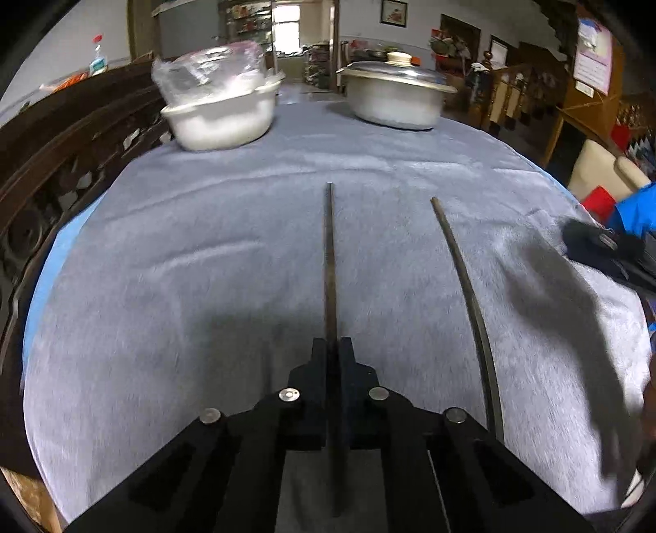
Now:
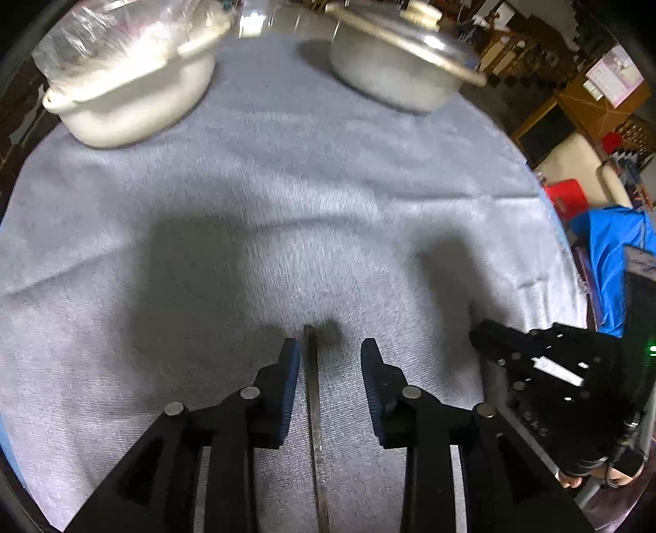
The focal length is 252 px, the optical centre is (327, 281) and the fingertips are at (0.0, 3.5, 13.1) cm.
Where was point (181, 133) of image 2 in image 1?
[256, 145]
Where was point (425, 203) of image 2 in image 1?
[424, 163]
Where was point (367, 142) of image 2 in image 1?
[380, 142]
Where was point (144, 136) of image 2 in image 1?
[232, 143]
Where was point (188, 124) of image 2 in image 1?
[260, 141]
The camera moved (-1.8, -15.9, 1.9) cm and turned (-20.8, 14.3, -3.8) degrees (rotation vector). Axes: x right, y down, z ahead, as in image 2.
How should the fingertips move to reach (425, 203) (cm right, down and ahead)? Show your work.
Match in image 1: (424, 163)
Lens distortion: too large to triangulate
Estimated depth: about 20.9 cm
Right of the camera: about 8.9 cm
Down from the camera: about -7.1 cm
From the fingertips = (right, down, depth) - fingertips = (8.9, -7.1, 20.9) - (0.0, 3.5, 13.1) = (8.9, -10.6, 7.8) cm
Would closing now pinch that exact spot? no
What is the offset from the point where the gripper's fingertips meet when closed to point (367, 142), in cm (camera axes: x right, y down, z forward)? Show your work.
Match in image 1: (380, 142)
Lens distortion: too large to triangulate
Estimated depth: about 21.5 cm
Right of the camera: about 3.9 cm
Down from the camera: about -13.5 cm
From the fingertips = (right, down, depth) - fingertips = (3.9, -13.5, 21.5) - (0.0, 3.5, 13.1) = (3.9, -17.0, 8.4) cm
Would closing now pinch that exact spot? no
